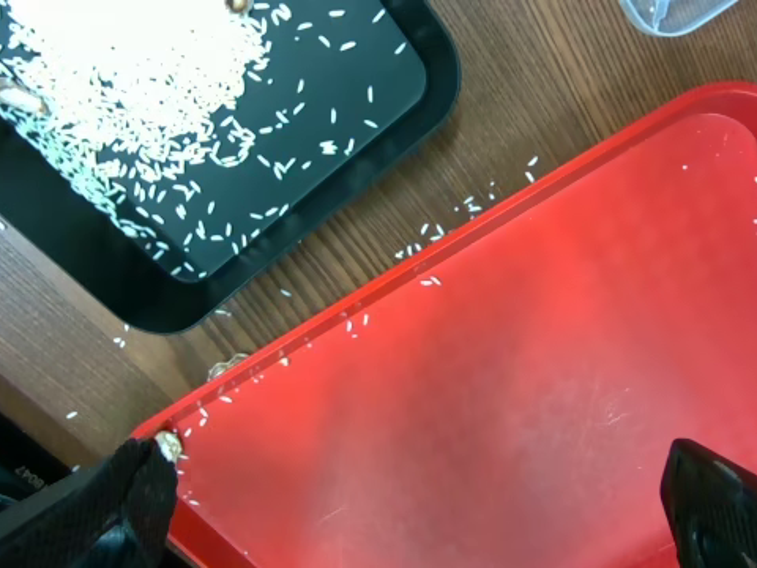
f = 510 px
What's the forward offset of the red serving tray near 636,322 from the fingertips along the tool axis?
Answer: 7in or so.
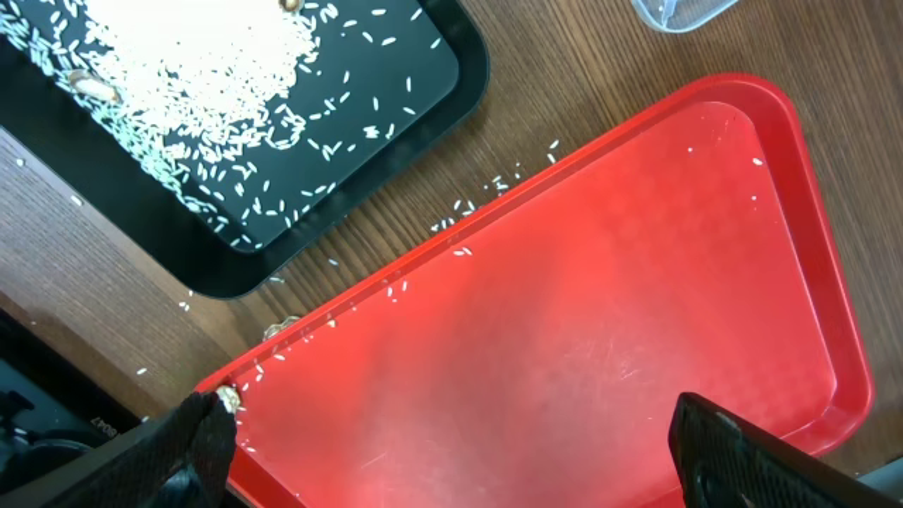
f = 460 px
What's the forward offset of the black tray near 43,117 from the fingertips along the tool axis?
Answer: 6in or so.
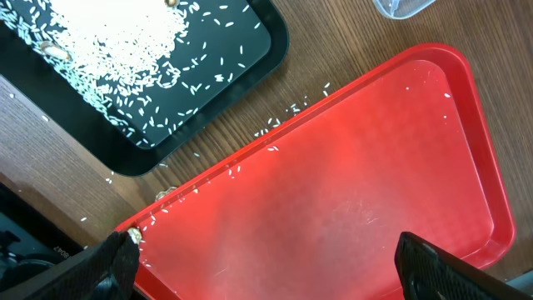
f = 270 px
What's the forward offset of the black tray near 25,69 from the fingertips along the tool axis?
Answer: 6in or so.
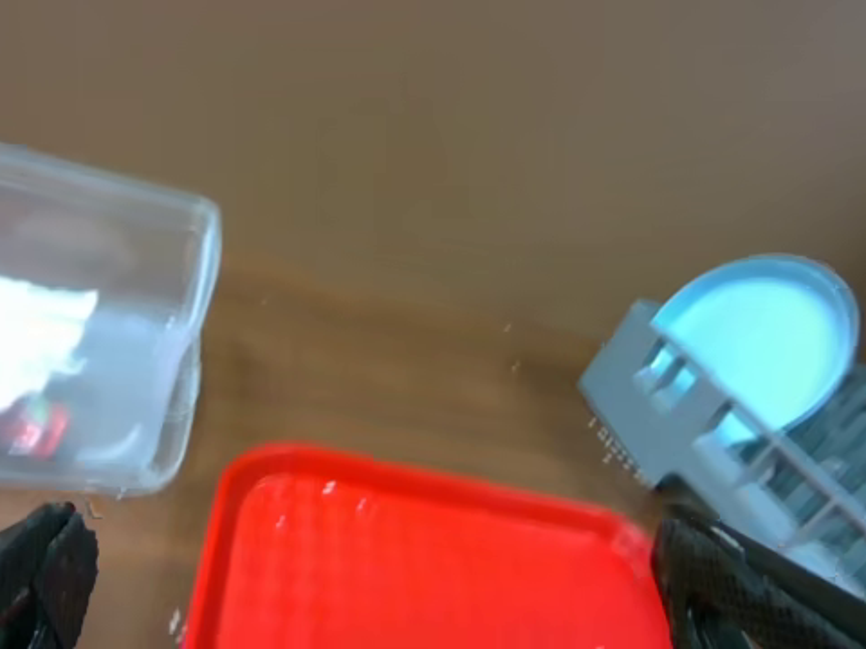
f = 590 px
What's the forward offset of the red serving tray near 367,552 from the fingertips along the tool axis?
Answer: 7in or so.
